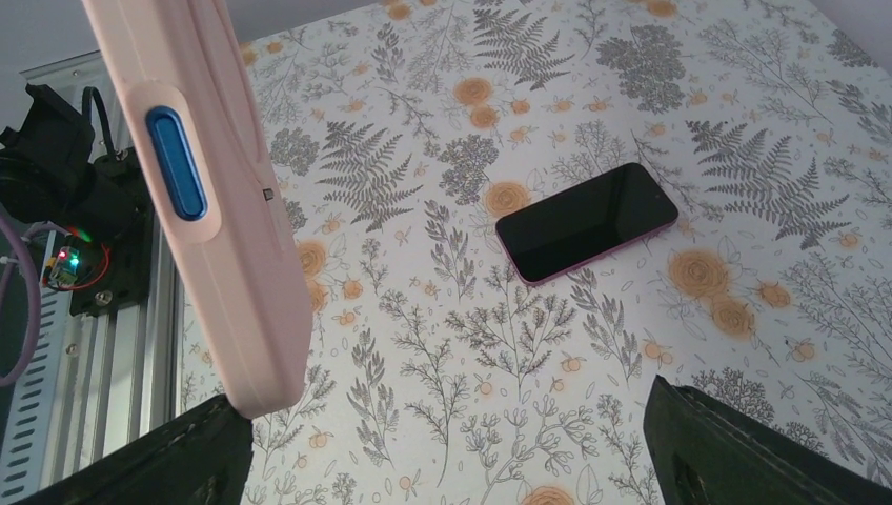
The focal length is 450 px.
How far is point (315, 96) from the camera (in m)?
0.520
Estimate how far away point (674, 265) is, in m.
0.371
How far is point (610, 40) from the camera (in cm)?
49.6
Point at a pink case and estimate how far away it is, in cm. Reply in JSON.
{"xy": [168, 46], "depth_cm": 7.3}
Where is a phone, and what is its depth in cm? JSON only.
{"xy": [614, 209], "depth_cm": 39.2}
